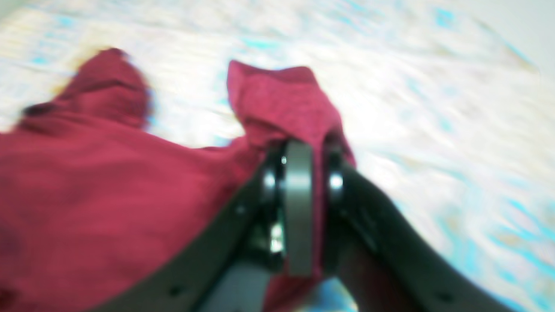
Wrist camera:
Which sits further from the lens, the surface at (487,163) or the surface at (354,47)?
The surface at (354,47) is the farther one.
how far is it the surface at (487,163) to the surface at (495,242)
roughly 5.7 centimetres
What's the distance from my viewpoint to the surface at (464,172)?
Somewhere near 22.4 centimetres.
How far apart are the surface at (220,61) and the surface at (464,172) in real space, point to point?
approx 27.0 centimetres
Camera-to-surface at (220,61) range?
Estimated at 37.2 centimetres.
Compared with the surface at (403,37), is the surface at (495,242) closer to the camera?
yes
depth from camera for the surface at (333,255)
9.6 centimetres from the camera.
